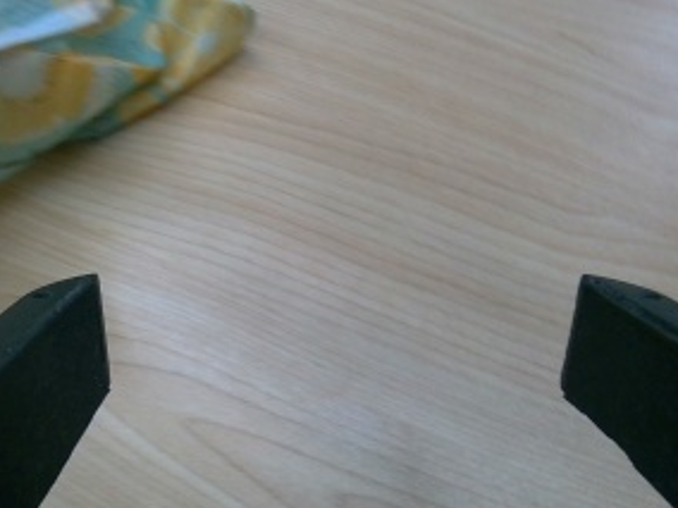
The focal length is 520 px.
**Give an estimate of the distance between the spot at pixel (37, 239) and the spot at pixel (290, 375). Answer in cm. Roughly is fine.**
around 10 centimetres

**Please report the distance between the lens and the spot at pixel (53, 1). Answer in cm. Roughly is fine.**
around 18 centimetres

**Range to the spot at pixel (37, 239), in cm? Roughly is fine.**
around 18 centimetres

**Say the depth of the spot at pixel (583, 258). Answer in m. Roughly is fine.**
around 0.19 metres

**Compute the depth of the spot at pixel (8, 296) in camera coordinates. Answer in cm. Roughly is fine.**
around 17 centimetres

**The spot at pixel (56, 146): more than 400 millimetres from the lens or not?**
no

